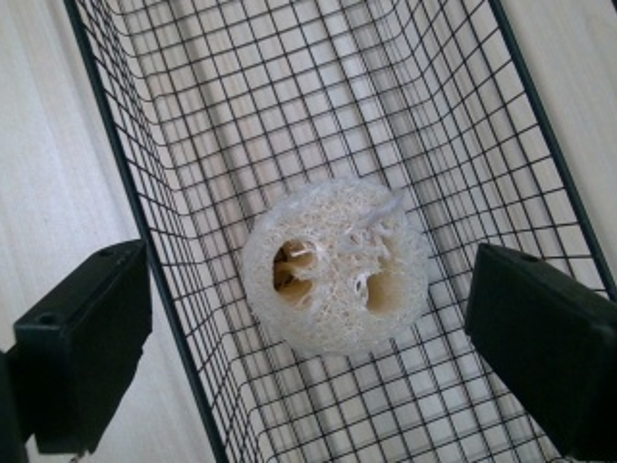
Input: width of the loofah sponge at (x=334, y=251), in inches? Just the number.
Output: 2.4
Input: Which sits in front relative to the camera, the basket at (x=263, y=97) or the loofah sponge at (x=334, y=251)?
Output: loofah sponge
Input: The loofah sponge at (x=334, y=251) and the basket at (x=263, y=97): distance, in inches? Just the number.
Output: 4.8
